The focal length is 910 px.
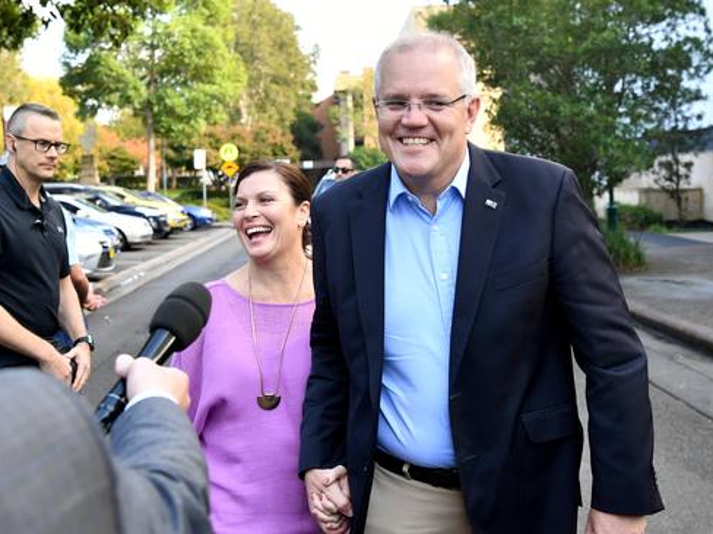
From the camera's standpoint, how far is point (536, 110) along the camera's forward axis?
53.1 ft

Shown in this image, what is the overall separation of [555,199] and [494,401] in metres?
0.56

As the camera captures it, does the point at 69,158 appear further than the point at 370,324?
Yes

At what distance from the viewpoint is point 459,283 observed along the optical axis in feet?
7.77

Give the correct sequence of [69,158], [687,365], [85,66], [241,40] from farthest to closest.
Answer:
[241,40]
[69,158]
[85,66]
[687,365]

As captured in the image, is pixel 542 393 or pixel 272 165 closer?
pixel 542 393

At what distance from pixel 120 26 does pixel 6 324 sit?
8.78 meters

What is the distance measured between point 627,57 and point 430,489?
1468 centimetres

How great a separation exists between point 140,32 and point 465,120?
44009 millimetres

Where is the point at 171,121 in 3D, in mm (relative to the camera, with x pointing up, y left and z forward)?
(7237, 9201, 45345)

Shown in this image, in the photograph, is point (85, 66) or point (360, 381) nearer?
point (360, 381)

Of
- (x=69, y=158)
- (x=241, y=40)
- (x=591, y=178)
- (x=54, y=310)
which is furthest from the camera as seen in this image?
(x=241, y=40)

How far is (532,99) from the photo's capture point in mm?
16033

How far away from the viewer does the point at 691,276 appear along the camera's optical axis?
1545 centimetres

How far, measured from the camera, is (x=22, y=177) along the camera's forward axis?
3856mm

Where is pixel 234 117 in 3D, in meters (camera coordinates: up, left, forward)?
(12.00, 9.78, 73.09)

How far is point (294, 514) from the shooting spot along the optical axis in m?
2.74

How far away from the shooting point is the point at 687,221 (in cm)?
2925

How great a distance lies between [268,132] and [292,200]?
193ft

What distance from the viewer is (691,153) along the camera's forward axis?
29978 millimetres

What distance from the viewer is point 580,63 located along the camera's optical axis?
16.3 meters

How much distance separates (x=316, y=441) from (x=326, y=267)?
495mm

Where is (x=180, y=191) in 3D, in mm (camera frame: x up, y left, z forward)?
(4749, 11112, 57501)
